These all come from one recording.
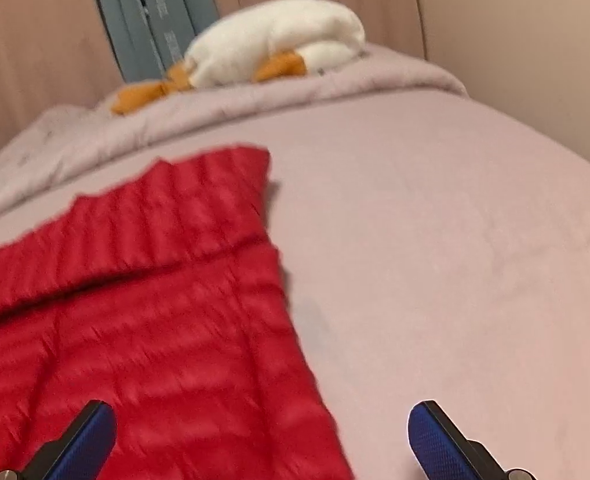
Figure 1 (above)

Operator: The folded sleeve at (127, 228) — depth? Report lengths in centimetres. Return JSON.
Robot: {"result_cm": 31.6}
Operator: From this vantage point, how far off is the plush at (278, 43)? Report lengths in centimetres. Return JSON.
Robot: {"result_cm": 77.4}
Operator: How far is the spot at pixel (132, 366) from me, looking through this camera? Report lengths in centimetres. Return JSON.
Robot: {"result_cm": 20.9}
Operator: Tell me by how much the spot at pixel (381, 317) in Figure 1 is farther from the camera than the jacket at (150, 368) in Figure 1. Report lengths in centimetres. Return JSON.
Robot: {"result_cm": 3.4}
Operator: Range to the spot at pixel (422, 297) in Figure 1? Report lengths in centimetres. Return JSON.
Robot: {"result_cm": 25.0}
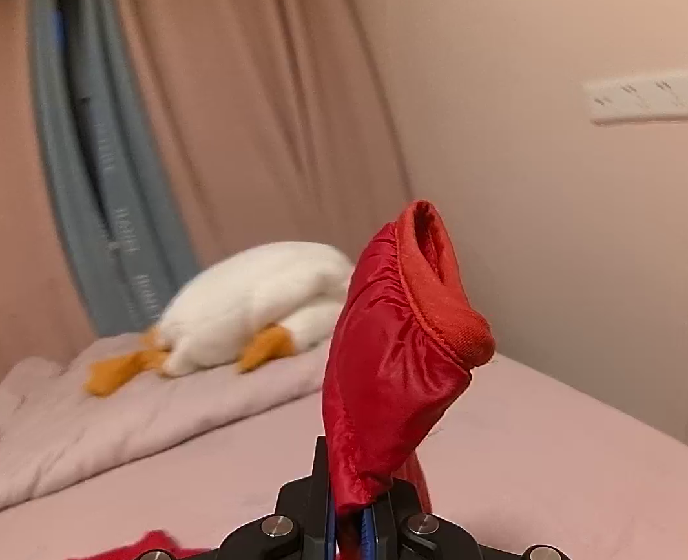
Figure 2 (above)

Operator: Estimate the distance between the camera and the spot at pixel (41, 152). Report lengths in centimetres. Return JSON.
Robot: {"result_cm": 107.7}
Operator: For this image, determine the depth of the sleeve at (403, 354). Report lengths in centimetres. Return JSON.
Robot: {"result_cm": 7.5}
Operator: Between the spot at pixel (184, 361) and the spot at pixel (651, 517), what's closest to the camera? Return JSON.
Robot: {"result": "spot at pixel (651, 517)"}
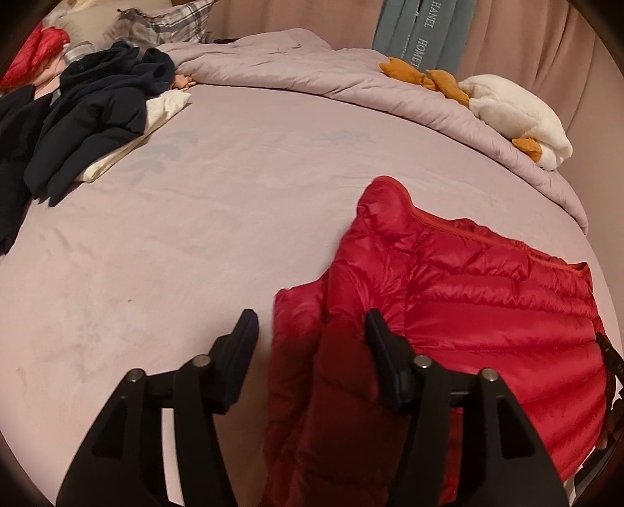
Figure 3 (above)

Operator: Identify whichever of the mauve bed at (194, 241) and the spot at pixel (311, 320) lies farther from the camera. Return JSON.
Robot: {"result": "mauve bed at (194, 241)"}
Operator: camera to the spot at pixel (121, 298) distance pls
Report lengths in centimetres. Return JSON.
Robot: {"result_cm": 14.6}
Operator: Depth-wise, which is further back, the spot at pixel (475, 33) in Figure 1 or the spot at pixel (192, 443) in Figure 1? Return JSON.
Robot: {"result": "spot at pixel (475, 33) in Figure 1"}
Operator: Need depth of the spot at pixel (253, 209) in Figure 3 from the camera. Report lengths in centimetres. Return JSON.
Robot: {"result_cm": 22.3}
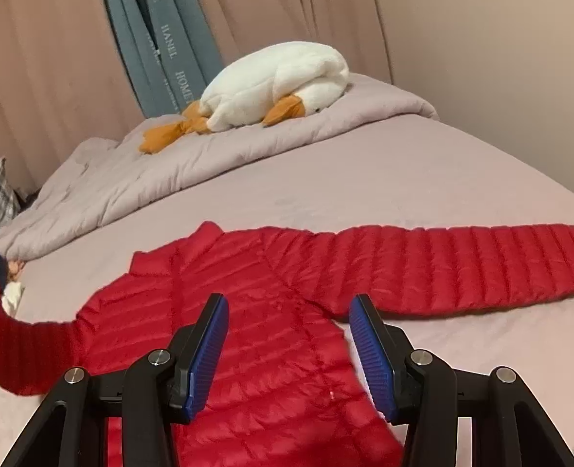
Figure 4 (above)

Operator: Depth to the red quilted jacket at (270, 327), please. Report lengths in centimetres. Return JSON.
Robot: {"result_cm": 33.0}
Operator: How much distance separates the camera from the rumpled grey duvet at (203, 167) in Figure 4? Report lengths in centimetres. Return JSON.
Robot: {"result_cm": 75.5}
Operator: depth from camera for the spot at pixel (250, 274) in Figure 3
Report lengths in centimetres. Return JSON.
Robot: {"result_cm": 18.1}
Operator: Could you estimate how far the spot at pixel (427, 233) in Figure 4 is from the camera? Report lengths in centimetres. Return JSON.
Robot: {"result_cm": 36.9}
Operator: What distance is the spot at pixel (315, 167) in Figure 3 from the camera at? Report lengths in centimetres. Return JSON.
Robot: {"result_cm": 28.1}
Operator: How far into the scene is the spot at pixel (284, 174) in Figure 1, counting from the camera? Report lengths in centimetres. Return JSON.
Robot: {"result_cm": 47.5}
